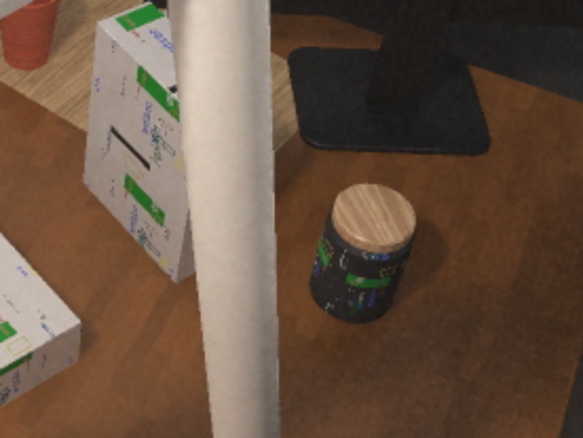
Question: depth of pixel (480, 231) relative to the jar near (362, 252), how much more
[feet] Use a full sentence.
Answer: From the camera, pixel (480, 231) is more distant than the jar near (362, 252) by 0.6 ft.

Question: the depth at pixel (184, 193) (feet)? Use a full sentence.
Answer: The depth of pixel (184, 193) is 4.1 ft.

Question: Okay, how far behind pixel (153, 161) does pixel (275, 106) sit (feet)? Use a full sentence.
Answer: Relative to the camera, pixel (275, 106) is deeper than pixel (153, 161) by 0.9 ft.

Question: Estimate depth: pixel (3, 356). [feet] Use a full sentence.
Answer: The camera is separated from pixel (3, 356) by 3.8 ft.

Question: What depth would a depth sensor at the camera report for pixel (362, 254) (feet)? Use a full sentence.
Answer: Pixel (362, 254) appears at a camera distance of 4.2 ft.

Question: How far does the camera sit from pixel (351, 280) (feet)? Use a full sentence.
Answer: The distance between the lens and pixel (351, 280) is 4.3 ft.

